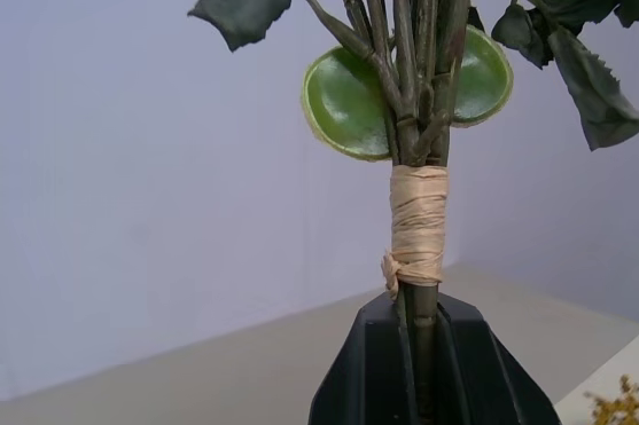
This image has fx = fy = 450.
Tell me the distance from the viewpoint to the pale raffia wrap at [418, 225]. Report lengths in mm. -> The pale raffia wrap at [418, 225] is at a depth of 88 millimeters.
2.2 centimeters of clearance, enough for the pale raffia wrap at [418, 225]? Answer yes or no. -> Yes.
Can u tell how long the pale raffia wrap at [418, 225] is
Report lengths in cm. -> In the real world, the longest dimension of the pale raffia wrap at [418, 225] is about 2.3 centimeters.
